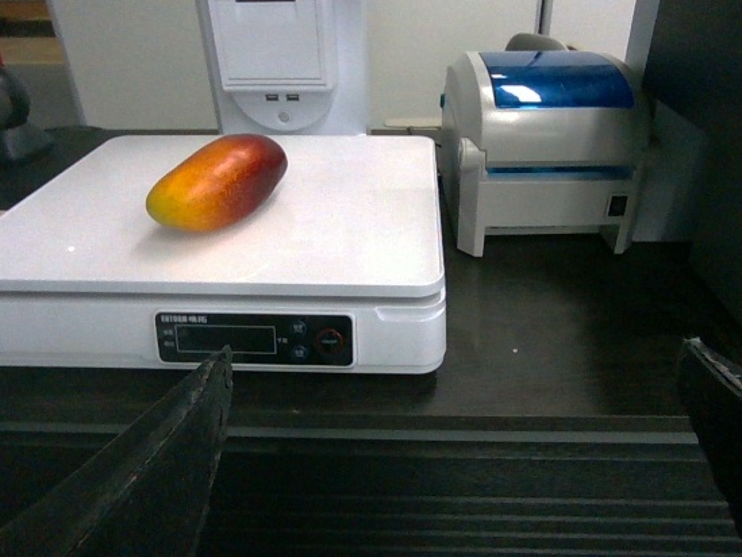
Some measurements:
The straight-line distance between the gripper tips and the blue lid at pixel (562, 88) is 43.8 cm.
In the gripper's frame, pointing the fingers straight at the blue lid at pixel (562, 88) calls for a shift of 13.0 cm to the right and 5.3 cm down.
